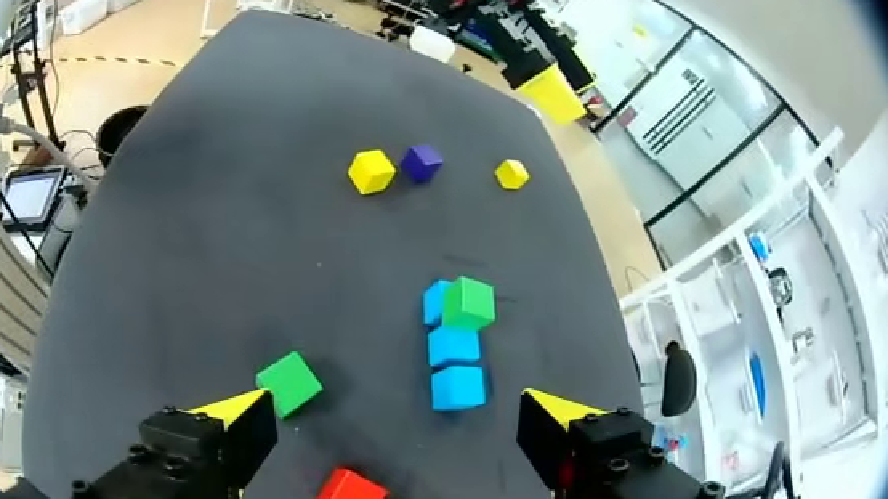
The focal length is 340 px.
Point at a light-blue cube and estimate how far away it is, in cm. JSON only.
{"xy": [457, 387], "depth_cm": 23.8}
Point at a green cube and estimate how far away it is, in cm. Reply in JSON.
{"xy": [290, 382], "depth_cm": 18.9}
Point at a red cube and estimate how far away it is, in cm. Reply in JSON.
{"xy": [347, 496], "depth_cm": 16.8}
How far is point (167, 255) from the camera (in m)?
0.21
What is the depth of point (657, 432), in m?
0.95
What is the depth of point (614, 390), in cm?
36.7
